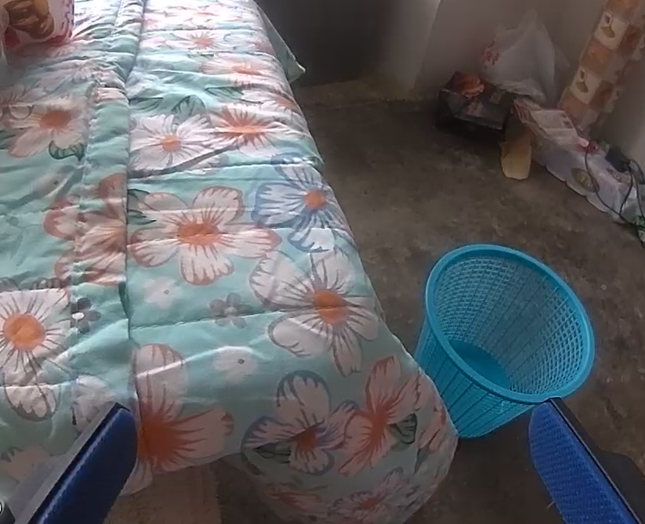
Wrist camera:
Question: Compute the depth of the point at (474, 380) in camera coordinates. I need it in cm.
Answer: The point at (474, 380) sits about 54.6 cm away.

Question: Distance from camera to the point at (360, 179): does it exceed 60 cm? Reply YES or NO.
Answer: YES

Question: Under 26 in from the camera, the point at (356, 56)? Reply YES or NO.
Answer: NO

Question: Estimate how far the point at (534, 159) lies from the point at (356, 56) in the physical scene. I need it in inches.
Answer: My estimate is 24.1 in.

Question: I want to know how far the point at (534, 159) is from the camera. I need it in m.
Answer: It's 1.276 m away.

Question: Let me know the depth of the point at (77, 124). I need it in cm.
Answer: Estimated at 26.9 cm.

